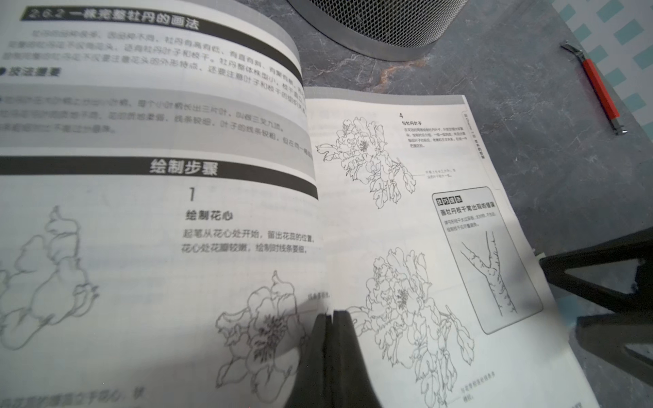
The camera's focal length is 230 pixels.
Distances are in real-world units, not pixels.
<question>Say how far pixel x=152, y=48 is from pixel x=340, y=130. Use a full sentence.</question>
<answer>The vector from pixel x=152, y=48 to pixel x=340, y=130 has a length of 4.3 inches.</answer>
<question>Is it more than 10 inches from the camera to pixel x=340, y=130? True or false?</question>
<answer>False</answer>
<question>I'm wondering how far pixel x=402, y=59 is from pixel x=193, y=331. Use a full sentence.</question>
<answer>A string stretched from pixel x=193, y=331 to pixel x=402, y=59 would measure 10.8 inches.</answer>
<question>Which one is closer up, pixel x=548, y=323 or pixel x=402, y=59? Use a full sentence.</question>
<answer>Between pixel x=548, y=323 and pixel x=402, y=59, the one more in the foreground is pixel x=548, y=323.</answer>
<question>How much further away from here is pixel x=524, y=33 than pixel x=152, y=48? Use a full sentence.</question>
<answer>Compared with pixel x=152, y=48, pixel x=524, y=33 is farther from the lens by 11.3 inches.</answer>
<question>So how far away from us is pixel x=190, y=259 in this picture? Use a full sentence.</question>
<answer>Relative to the camera, pixel x=190, y=259 sits at a depth of 3.2 inches.</answer>
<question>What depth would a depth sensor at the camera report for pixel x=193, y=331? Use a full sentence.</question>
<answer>From the lens, pixel x=193, y=331 is about 3.0 inches away.</answer>
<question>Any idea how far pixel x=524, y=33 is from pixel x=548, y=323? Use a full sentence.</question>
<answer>A straight line from pixel x=524, y=33 to pixel x=548, y=323 would be 17.5 inches long.</answer>
